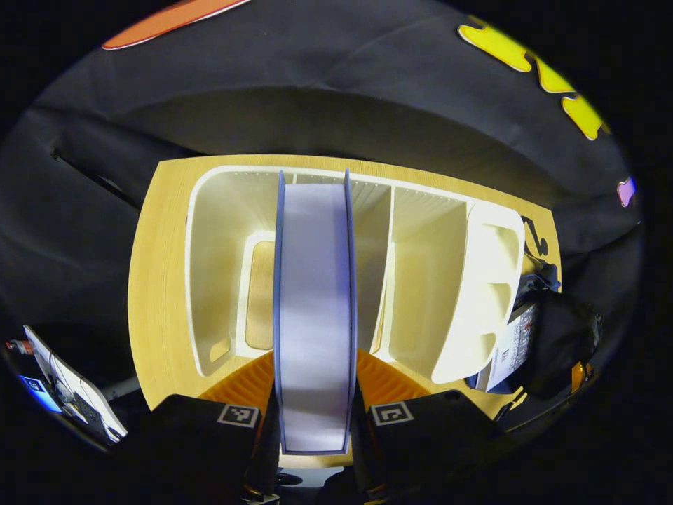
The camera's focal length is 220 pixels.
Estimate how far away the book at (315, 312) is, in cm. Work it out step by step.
Actual size ~ 4.0 cm
Edge pixels: (273, 314), (356, 312)
Apparent size = sqrt((356 - 273)**2 + (314 - 312)**2) = 83 px
Distance from the camera = focal length * actual size / apparent size = 220 * 4.0 / 83 = 10.6 cm
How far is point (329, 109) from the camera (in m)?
0.21
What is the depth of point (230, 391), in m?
0.08
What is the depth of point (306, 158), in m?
0.35
